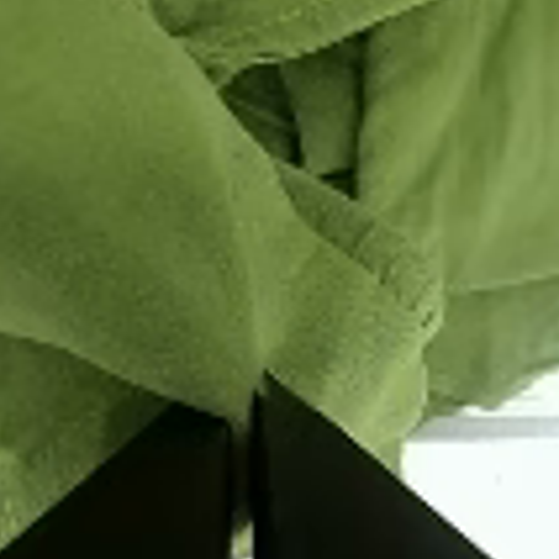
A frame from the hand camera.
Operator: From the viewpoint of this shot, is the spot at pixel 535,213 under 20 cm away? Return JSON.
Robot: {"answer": false}
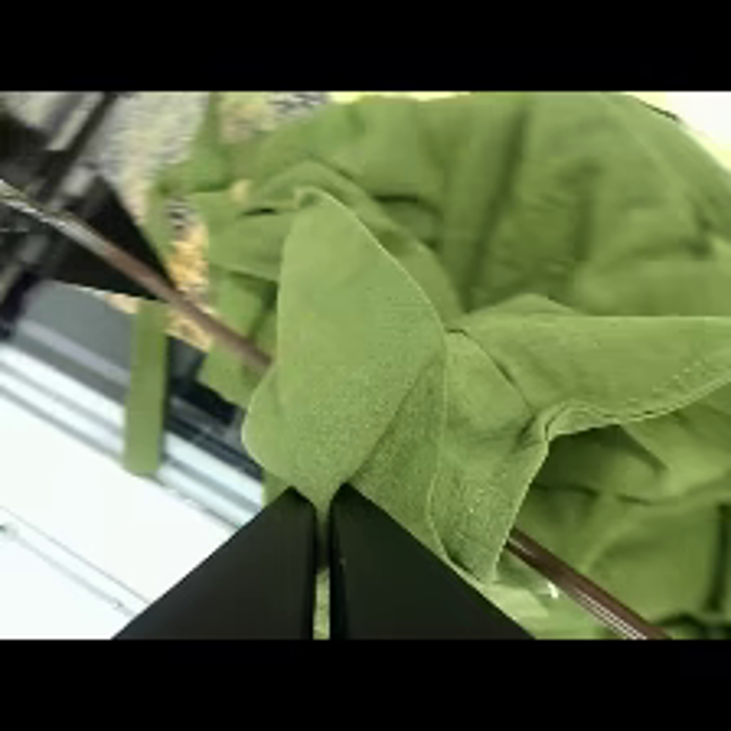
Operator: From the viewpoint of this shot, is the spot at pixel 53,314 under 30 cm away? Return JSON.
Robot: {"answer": false}
